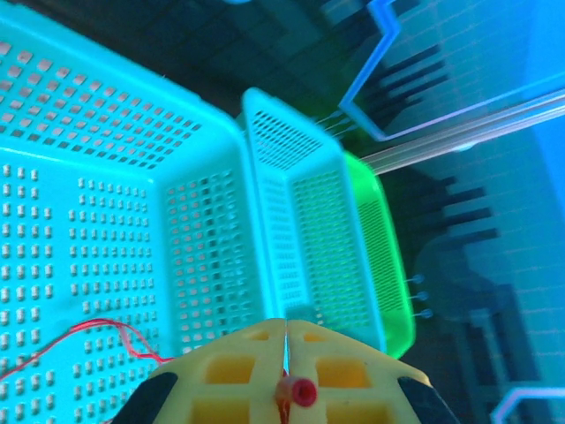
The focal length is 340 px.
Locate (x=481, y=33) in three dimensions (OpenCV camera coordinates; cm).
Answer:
(25.2, -22.6, 43.0)

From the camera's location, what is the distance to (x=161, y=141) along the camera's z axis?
1.038 ft

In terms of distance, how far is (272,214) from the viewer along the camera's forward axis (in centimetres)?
54.1

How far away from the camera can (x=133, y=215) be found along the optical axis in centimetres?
33.1

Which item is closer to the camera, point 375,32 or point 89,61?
point 89,61

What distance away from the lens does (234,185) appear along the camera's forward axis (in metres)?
0.334

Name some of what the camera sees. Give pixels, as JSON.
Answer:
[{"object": "thin red cable", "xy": [297, 391]}]

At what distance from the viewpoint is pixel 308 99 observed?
0.506m

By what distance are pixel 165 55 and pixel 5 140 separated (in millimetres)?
180

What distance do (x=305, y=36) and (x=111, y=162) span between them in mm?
244

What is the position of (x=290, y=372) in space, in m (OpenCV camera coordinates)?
(0.001, 0.030, 0.064)

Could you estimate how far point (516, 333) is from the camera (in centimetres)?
63.8

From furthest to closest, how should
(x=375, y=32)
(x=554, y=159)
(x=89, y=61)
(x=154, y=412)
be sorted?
(x=554, y=159)
(x=375, y=32)
(x=89, y=61)
(x=154, y=412)

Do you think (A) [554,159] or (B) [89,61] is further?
(A) [554,159]

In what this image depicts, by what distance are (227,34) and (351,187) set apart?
30.9 cm

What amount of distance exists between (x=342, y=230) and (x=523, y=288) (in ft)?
1.259

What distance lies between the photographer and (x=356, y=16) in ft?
1.194

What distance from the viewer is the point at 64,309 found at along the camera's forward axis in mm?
259
